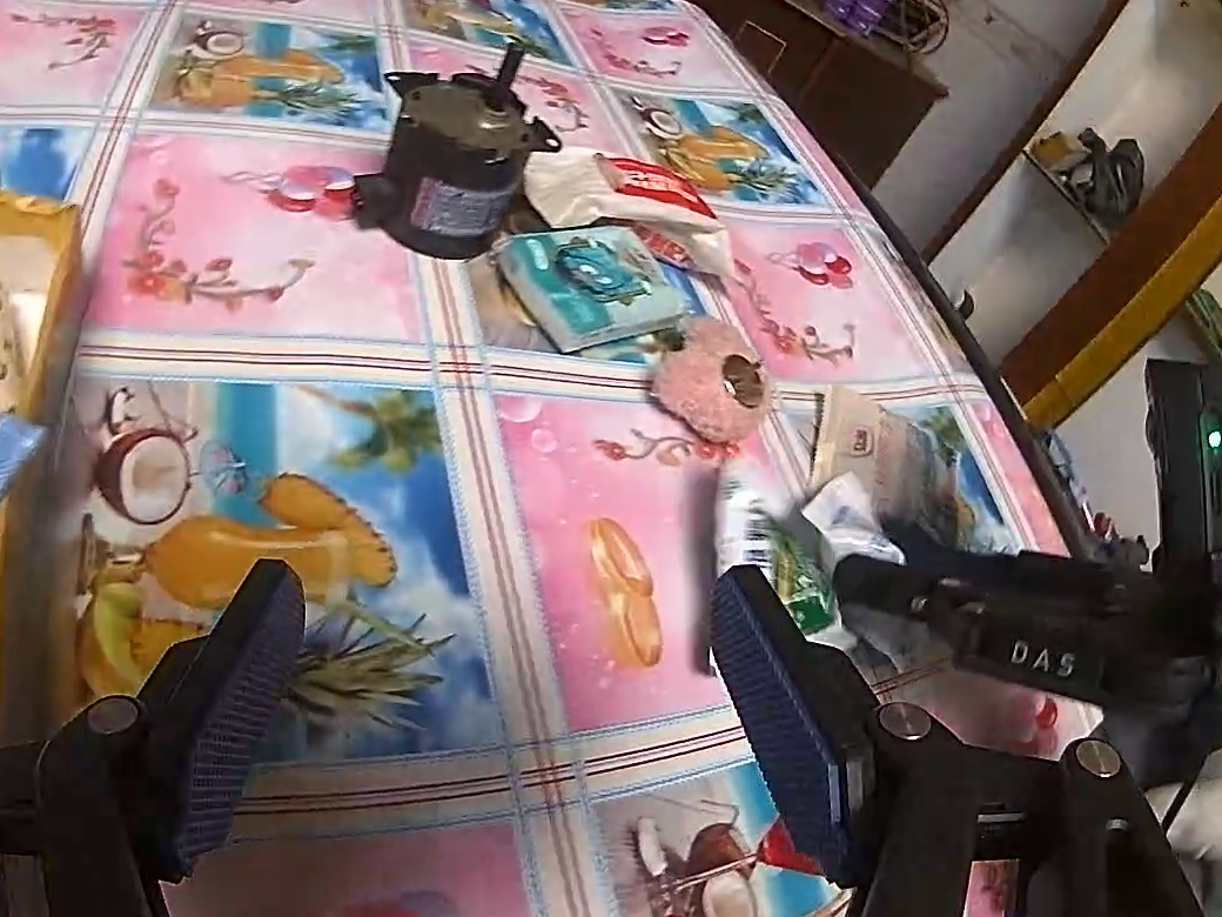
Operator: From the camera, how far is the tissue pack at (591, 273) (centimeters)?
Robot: 29.8 cm
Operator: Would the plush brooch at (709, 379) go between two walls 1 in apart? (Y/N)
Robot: N
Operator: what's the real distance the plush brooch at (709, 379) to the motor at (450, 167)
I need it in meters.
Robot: 0.127 m
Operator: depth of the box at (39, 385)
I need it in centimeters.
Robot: 15.5 cm
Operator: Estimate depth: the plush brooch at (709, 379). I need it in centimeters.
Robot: 27.2 cm
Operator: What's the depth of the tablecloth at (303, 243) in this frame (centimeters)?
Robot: 27.4 cm
